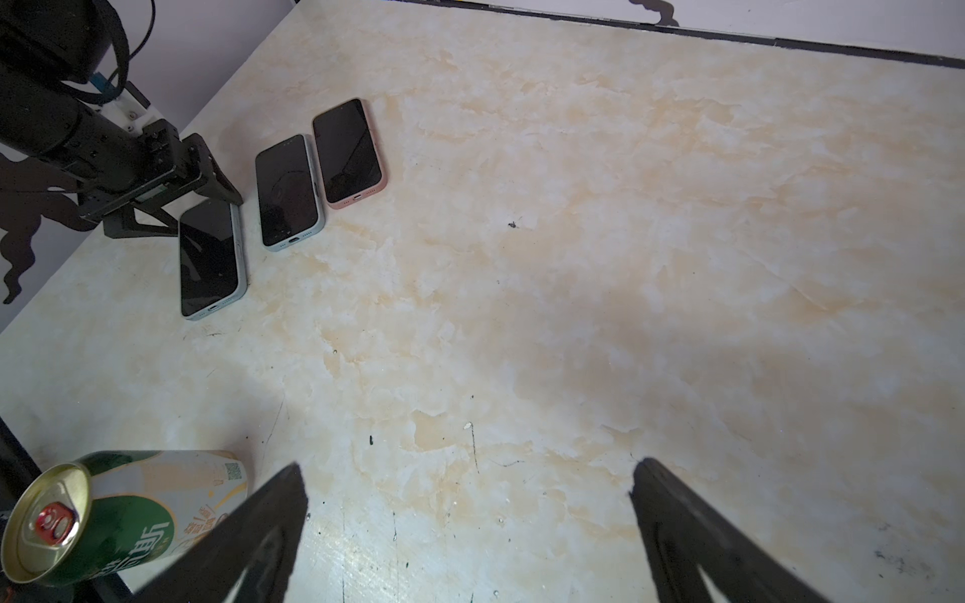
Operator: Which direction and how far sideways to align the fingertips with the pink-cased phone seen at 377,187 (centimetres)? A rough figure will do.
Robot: Roughly 11 centimetres left.
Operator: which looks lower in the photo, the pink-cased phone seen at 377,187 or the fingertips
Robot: The fingertips are lower in the photo.
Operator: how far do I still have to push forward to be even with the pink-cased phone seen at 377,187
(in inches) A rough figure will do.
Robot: Approx. 13 inches.
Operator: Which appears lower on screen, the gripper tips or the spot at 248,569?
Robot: In the image, the spot at 248,569 appears lower than the gripper tips.
